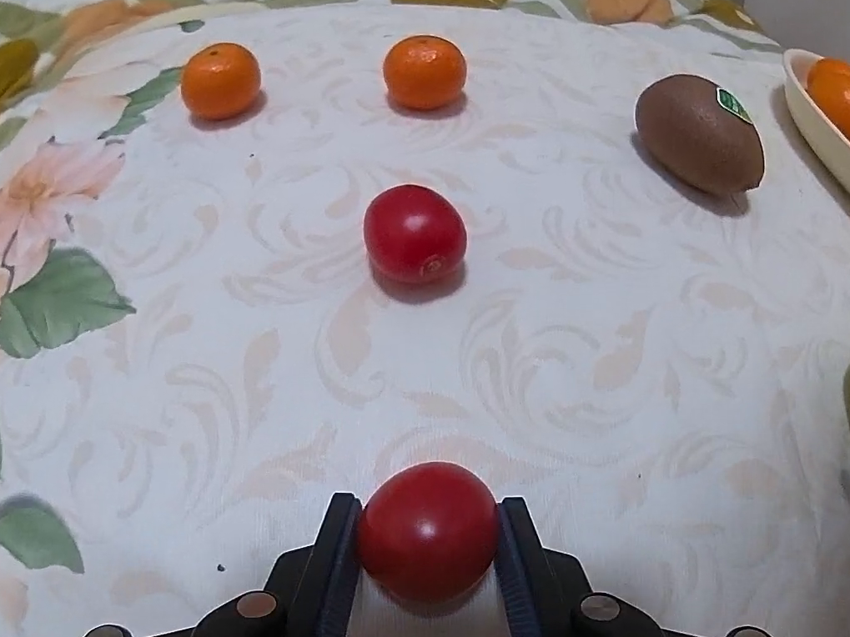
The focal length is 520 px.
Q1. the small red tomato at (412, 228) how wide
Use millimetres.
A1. about 29 millimetres

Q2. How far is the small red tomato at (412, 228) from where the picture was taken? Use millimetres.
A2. about 144 millimetres

